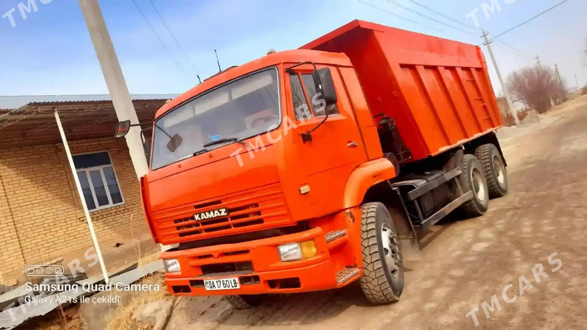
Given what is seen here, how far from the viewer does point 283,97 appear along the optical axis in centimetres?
359

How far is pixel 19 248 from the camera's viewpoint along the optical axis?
875 centimetres

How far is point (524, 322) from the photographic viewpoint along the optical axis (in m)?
2.99

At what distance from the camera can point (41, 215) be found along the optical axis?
938 centimetres

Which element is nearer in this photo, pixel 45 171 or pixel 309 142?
pixel 309 142

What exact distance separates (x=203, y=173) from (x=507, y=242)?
372 centimetres

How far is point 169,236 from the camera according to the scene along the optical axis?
13.1 ft

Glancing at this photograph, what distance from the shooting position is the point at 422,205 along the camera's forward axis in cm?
515

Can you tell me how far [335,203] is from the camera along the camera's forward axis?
3645 mm

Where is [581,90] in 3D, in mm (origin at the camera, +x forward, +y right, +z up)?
(68375, 48344, 12435)

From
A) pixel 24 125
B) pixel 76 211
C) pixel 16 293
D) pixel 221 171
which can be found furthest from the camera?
pixel 76 211

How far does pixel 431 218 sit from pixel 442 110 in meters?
1.85

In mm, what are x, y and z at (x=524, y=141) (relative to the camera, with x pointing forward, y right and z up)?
(17719, 10021, 1027)

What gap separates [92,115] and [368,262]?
7701 millimetres

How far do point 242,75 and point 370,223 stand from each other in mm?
1825

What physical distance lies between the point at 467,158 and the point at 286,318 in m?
4.29

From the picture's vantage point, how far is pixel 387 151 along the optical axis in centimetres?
532

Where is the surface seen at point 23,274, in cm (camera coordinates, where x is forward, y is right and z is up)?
(857, -568, -231)

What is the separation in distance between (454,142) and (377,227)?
3188 mm

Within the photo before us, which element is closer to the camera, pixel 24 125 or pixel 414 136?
pixel 414 136

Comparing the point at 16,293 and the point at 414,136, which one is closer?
the point at 414,136

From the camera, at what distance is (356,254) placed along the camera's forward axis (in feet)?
12.0

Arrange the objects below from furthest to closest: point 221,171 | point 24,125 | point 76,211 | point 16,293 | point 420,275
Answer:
point 76,211 → point 24,125 → point 16,293 → point 420,275 → point 221,171
